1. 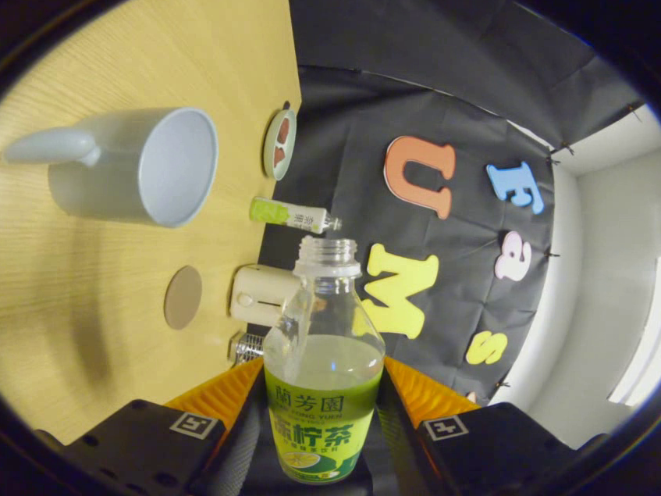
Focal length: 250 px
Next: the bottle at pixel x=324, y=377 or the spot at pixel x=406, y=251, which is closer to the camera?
I'd say the bottle at pixel x=324, y=377.
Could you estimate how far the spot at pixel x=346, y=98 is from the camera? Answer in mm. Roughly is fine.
Depth: 733 millimetres.
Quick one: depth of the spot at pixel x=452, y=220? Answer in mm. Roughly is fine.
About 829 millimetres.
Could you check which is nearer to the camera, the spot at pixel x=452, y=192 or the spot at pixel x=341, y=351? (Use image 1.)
It's the spot at pixel x=341, y=351.
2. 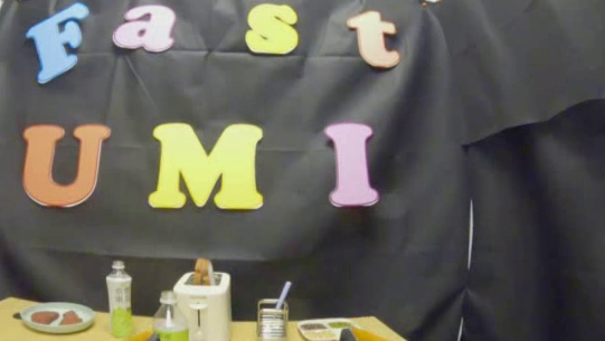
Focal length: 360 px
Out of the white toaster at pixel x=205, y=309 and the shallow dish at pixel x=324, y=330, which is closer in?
The white toaster is in front.
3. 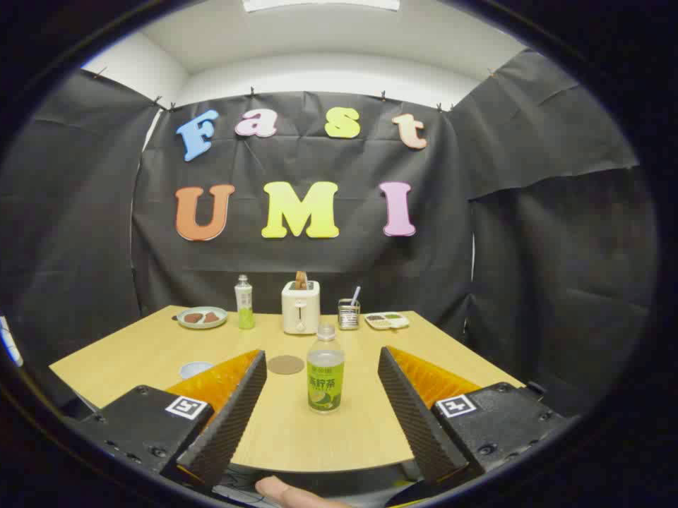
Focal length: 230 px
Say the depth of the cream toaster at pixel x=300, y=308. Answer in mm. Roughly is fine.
Roughly 687 millimetres from the viewpoint.
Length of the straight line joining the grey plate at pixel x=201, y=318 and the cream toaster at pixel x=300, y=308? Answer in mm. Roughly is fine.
Just about 397 millimetres.
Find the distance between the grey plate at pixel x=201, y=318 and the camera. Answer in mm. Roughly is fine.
Depth: 708 millimetres.
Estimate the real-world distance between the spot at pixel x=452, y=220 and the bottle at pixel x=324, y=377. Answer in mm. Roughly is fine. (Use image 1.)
881 millimetres or so.
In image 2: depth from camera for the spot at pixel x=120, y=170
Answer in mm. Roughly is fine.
It's 987 millimetres away.
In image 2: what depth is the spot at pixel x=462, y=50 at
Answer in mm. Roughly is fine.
About 1172 millimetres.
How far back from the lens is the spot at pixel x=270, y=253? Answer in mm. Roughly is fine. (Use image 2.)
Looks like 1033 millimetres.
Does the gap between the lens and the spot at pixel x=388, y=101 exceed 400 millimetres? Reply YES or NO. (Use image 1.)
YES
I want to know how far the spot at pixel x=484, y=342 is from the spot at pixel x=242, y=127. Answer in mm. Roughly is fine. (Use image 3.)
About 1788 millimetres, straight-line.
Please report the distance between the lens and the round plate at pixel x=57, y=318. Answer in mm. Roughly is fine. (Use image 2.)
It's 680 millimetres away.
